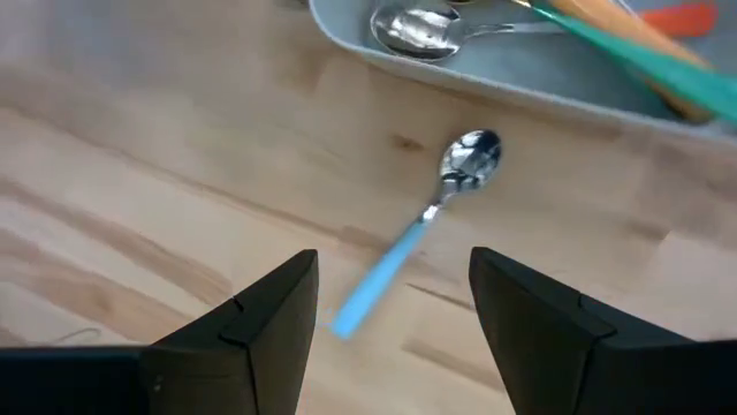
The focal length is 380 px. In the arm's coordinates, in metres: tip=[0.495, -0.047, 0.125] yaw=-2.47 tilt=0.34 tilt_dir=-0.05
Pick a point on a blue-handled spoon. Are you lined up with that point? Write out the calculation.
Blue-handled spoon: at (420, 225)
Where the gripper would land: (436, 208)
Error right in the image ≈ -0.009 m
Error up in the image ≈ -0.010 m
Image right, in the arm's axes = (cos(yaw), sin(yaw)) = (cos(-2.47), sin(-2.47)) = (-0.783, -0.622)
Image up, in the arm's axes = (-sin(yaw), cos(yaw)) = (0.622, -0.783)
Move = error right × image right + error up × image up = -0.009 × (-0.783, -0.622) + (-0.010) × (0.622, -0.783) = (0.001, 0.013) m
New position = tip + move = (0.495, -0.047) + (0.001, 0.013) = (0.496, -0.034) m
Length of the move = √(0.001² + 0.013²) = 0.013 m
Lined up (within 0.02 m)? 0.013 < 0.02, so yes
